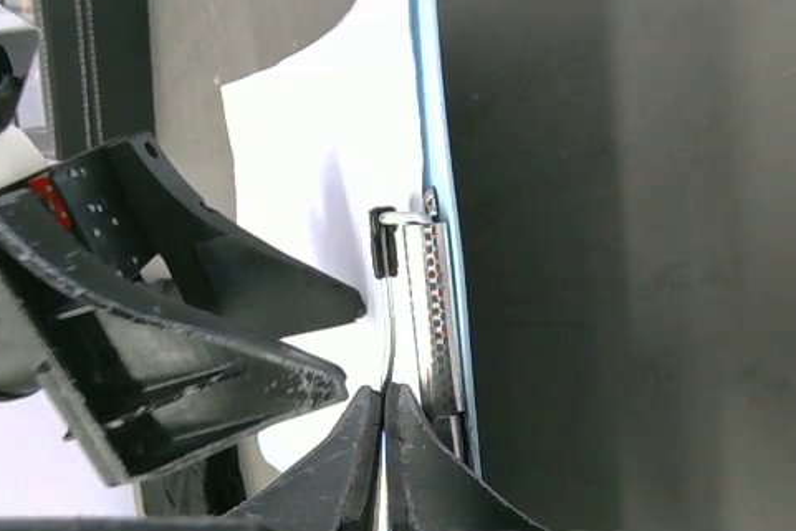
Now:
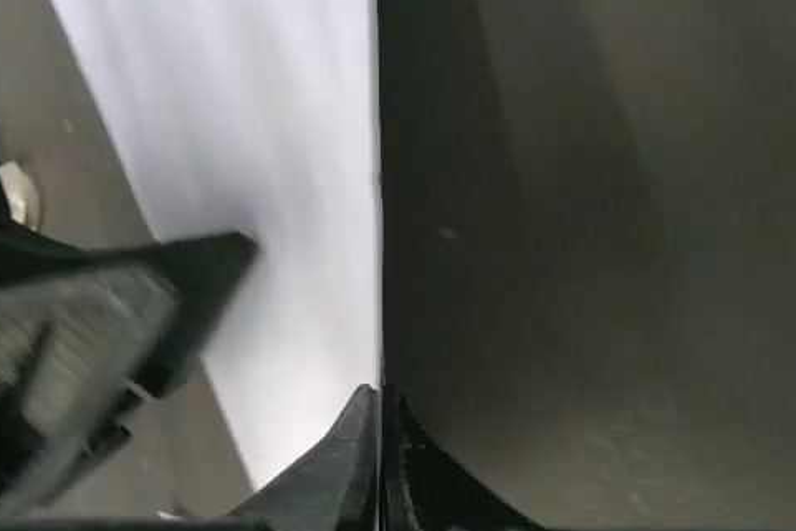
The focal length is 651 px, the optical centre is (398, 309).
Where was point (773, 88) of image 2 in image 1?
out of view
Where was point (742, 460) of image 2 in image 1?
out of view
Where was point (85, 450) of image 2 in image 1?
moved
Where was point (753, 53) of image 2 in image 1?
out of view
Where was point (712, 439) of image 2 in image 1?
out of view
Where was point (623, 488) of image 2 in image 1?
out of view
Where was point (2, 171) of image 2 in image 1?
out of view
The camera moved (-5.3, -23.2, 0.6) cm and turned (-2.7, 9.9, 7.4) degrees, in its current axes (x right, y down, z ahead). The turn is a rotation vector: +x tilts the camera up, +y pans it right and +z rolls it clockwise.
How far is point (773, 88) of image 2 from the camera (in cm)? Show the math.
Match in image 1: out of view, so can't triangulate
Estimated depth ≈ 10.9 cm
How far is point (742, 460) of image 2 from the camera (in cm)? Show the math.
Match in image 1: out of view, so can't triangulate
Estimated depth ≈ 12.7 cm
